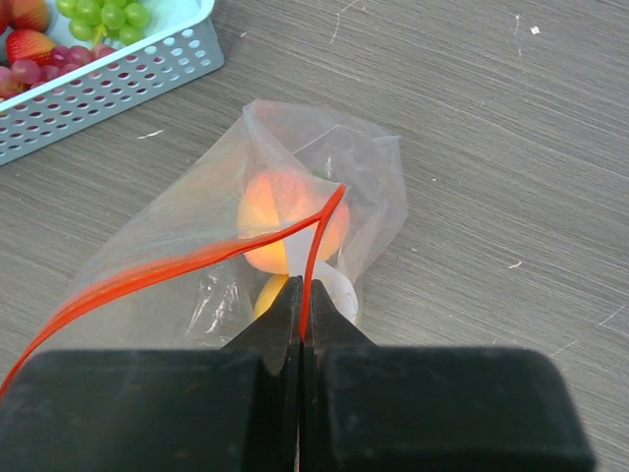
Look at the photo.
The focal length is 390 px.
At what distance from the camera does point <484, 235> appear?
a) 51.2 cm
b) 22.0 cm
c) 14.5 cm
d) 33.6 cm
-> d
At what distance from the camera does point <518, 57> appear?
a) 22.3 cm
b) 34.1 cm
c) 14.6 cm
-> b
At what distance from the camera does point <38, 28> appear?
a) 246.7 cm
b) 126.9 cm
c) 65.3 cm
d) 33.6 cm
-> d
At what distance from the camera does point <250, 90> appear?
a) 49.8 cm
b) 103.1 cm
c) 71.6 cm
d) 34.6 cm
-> d
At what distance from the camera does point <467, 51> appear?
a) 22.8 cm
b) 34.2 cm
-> b
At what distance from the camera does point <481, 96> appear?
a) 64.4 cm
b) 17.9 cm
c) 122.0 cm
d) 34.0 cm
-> d
